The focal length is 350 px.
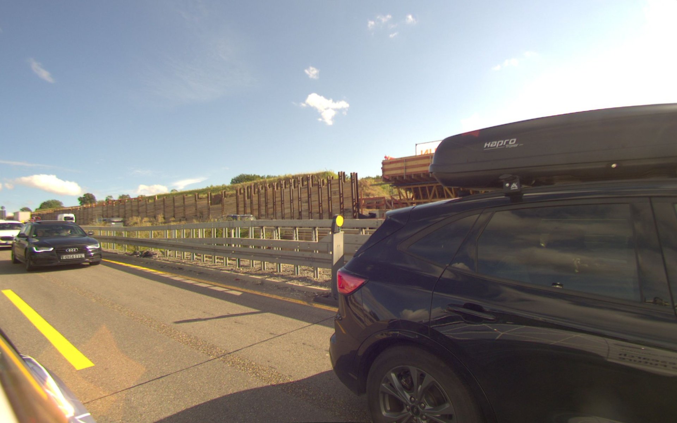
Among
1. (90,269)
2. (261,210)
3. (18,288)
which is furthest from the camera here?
(261,210)

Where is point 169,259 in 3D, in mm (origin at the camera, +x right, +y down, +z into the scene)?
(-5773, 1693, 12409)

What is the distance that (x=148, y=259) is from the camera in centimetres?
1278

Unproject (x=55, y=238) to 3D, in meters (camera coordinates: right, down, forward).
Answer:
(-8.45, 0.83, 10.71)

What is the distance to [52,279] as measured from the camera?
9.02m

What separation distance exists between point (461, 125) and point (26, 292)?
356 inches

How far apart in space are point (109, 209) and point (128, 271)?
64.8 metres

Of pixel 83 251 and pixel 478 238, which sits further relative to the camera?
pixel 83 251

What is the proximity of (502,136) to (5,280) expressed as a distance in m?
11.7

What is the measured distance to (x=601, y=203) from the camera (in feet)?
5.31

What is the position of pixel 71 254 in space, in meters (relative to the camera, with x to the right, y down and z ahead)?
(-8.07, 1.32, 10.82)

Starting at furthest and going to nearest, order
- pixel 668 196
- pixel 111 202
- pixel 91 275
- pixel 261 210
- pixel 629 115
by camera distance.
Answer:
pixel 111 202, pixel 261 210, pixel 91 275, pixel 629 115, pixel 668 196

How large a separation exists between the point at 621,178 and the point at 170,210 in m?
52.3

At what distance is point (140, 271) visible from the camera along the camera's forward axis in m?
10.2

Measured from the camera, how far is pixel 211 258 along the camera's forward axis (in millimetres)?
12474

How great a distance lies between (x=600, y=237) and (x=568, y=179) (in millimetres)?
492

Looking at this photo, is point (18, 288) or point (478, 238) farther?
point (18, 288)

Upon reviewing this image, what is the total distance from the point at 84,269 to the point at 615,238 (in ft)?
42.1

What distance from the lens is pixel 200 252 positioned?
10636 millimetres

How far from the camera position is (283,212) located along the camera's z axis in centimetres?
3303

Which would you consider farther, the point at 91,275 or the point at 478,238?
the point at 91,275

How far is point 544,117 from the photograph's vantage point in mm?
2008

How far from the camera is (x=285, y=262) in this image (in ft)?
26.3
